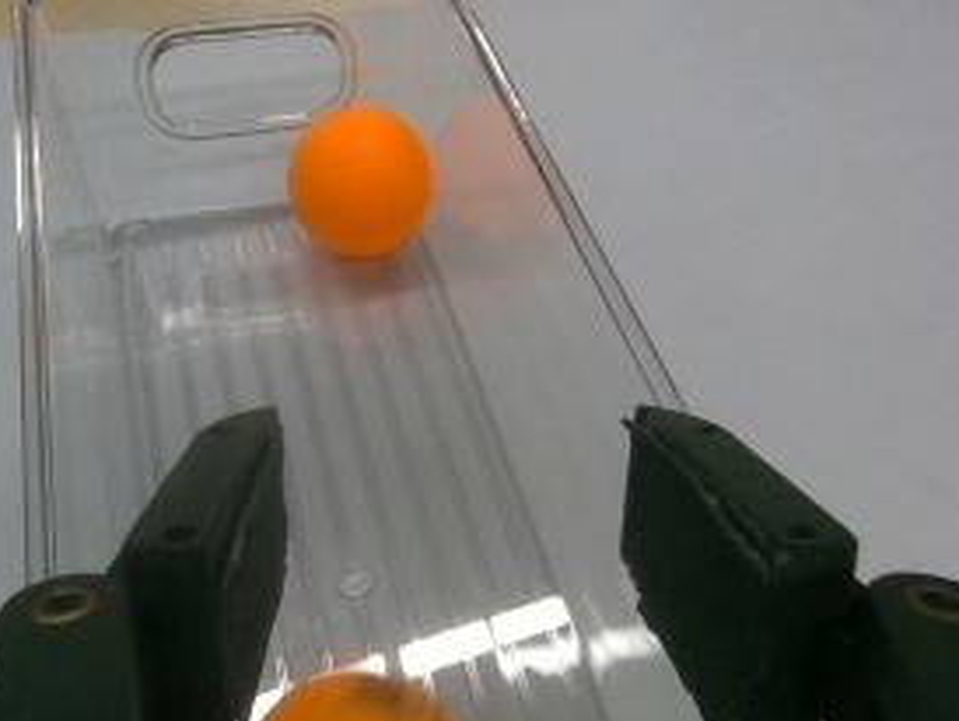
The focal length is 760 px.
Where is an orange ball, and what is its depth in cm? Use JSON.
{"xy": [358, 162], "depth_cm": 19.4}
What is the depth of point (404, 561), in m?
0.18
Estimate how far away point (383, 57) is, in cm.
27.3
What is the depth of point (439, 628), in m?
0.17
